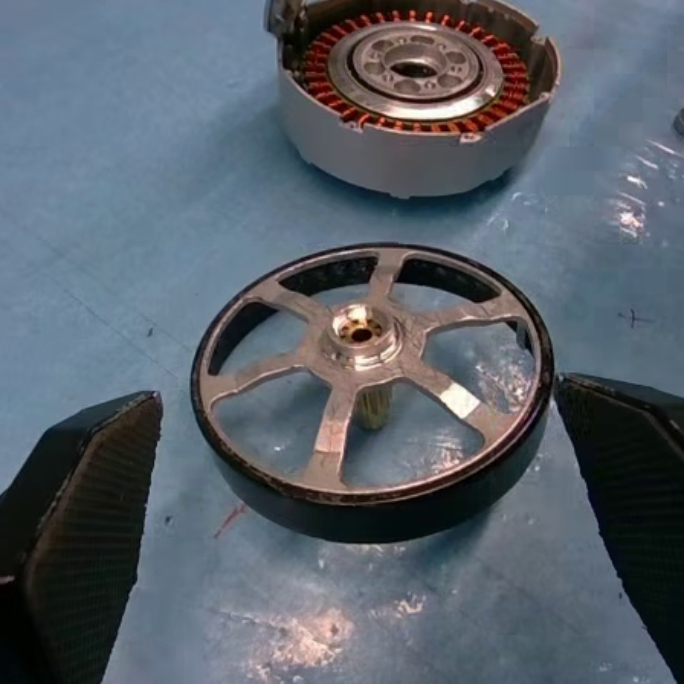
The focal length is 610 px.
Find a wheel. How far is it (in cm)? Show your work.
Pixel: (364, 344)
Edges: (197, 418), (553, 368)
Apparent size = sqrt((553 - 197)^2 + (418 - 368)^2) = 359 px
True size ≈ 7.5 cm
Distance = focal length * true size / apparent size = 610 * 7.5 / 359 = 12.7 cm
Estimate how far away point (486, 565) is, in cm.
13.9
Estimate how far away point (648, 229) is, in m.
0.200
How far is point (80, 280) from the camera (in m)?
0.183
